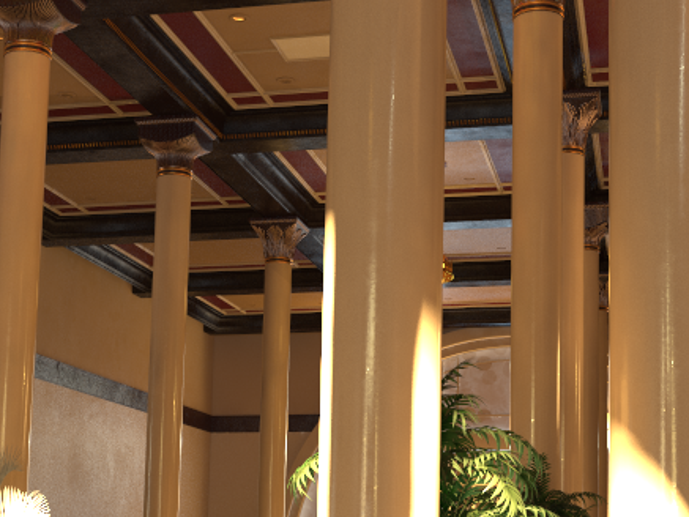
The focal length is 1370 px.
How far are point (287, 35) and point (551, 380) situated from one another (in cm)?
485

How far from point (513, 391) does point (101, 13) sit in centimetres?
480

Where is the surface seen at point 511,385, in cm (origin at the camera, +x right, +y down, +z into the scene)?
(118, 88, 945)

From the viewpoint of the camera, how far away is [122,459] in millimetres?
22226

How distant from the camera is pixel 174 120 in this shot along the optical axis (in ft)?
45.9

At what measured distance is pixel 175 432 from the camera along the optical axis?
13487 mm

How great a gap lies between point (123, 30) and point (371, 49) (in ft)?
27.6

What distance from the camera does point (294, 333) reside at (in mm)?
26881

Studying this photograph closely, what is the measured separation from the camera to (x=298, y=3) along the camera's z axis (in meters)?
12.1

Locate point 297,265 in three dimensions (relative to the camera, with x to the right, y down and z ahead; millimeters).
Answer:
(-727, 135, 22050)

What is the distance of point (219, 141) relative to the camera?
1483 cm

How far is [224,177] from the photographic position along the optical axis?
52.9 feet

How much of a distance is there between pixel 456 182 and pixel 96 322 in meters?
6.94

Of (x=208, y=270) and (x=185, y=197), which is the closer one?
(x=185, y=197)

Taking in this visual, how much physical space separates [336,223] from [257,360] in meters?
23.1

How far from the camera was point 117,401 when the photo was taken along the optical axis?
22.1 m

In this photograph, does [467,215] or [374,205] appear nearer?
[374,205]

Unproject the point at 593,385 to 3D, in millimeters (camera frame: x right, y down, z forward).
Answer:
(3092, 1561, 16691)

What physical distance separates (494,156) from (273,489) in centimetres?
496

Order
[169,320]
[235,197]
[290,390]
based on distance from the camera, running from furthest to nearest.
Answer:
[290,390]
[235,197]
[169,320]

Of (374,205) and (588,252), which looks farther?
(588,252)

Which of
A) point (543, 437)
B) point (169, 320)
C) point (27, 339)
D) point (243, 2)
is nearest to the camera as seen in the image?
point (543, 437)

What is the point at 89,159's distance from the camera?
50.9 ft
